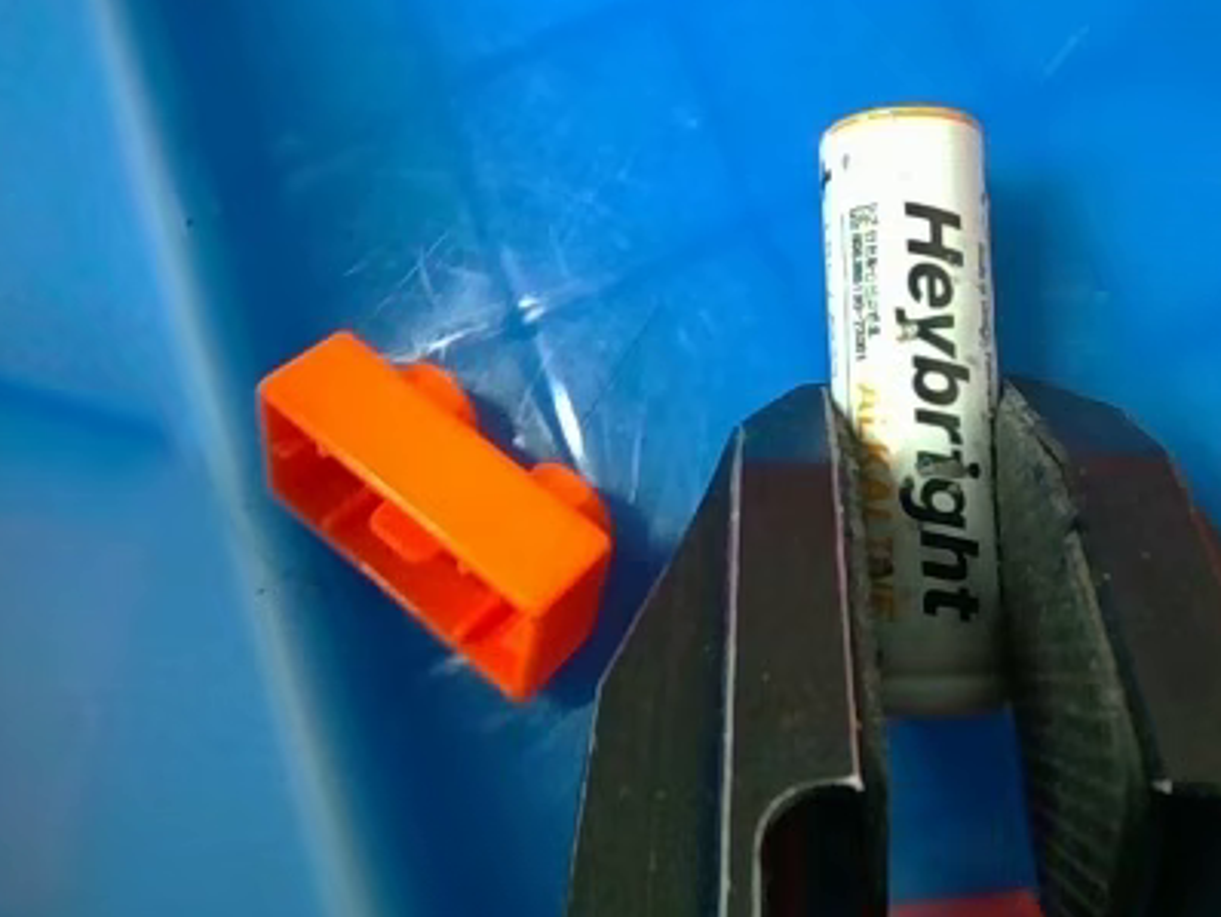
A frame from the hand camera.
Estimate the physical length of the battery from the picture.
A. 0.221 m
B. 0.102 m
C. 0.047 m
C

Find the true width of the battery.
0.012 m

